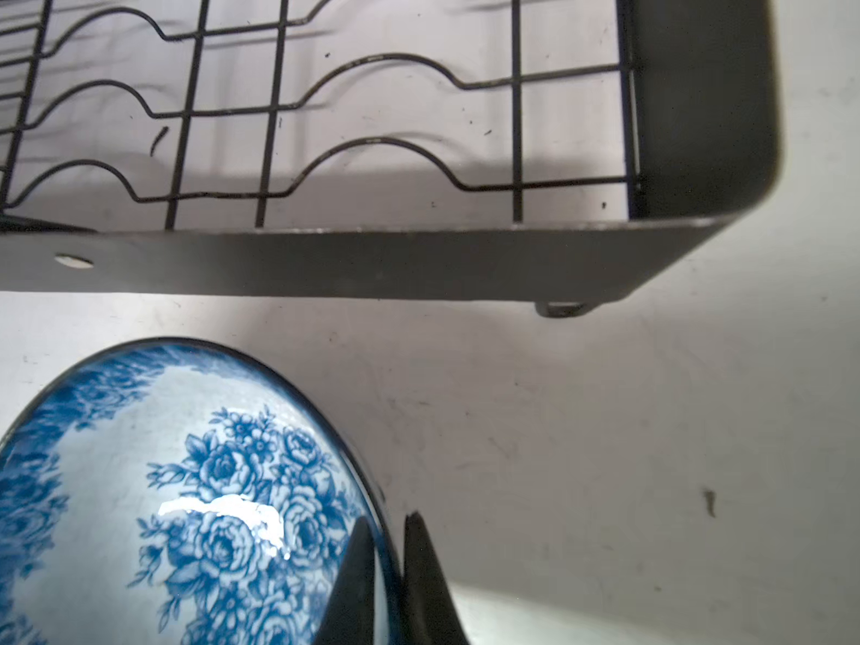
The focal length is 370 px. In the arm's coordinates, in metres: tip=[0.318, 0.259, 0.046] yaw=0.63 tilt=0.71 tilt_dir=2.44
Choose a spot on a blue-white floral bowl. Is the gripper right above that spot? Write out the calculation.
Blue-white floral bowl: pixel (175, 495)
Going straight down, the gripper lands at: (407, 498)
Offset right in the image ≈ -0.076 m
Offset up in the image ≈ 0.002 m
Image right, in the arm's axes = (cos(yaw), sin(yaw)) = (cos(0.63), sin(0.63)) = (0.808, 0.589)
Image up, in the arm's axes = (-sin(yaw), cos(yaw)) = (-0.589, 0.808)
Move = offset right · image right + offset up · image up = -0.076 · (0.808, 0.589) + 0.002 · (-0.589, 0.808) = (-0.063, -0.043) m
New position = tip + move = (0.318, 0.259) + (-0.063, -0.043) = (0.255, 0.216) m
Length of the move = √((-0.063)² + (-0.043)²) = 0.076 m
Lined up (within 0.02 m)? 0.076 ≥ 0.02, so no
